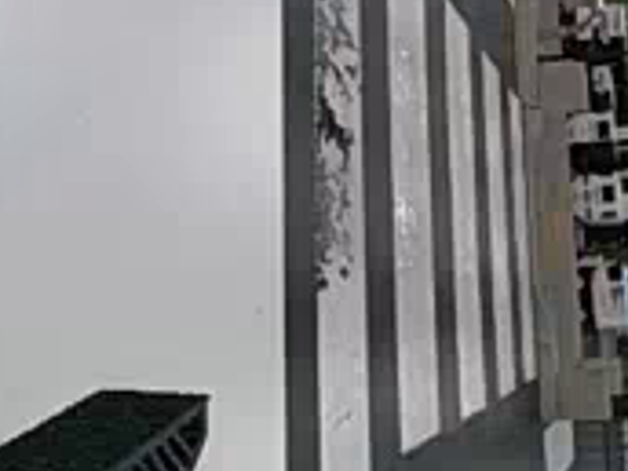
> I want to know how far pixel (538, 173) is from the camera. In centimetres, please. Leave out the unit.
681.6
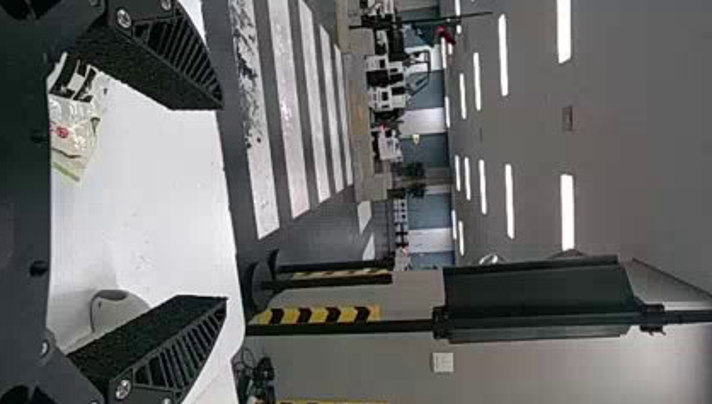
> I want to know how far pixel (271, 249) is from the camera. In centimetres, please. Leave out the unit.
272.5
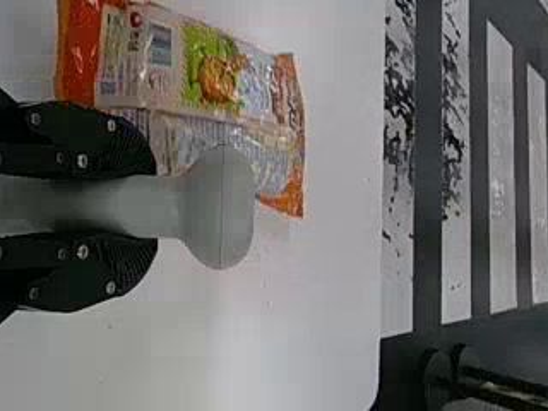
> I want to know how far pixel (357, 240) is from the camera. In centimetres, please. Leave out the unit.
51.0
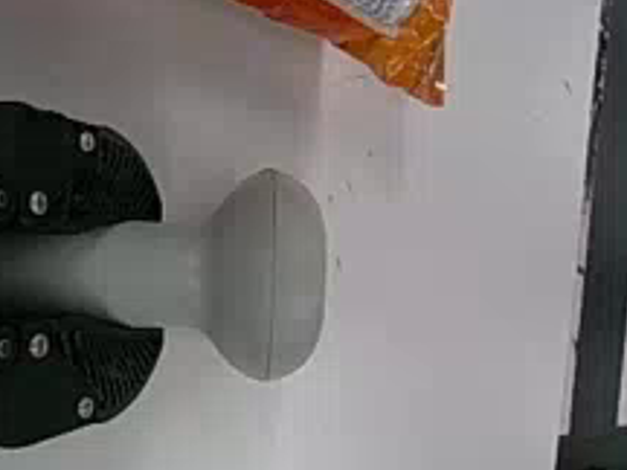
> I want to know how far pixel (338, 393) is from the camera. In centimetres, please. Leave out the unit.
29.7
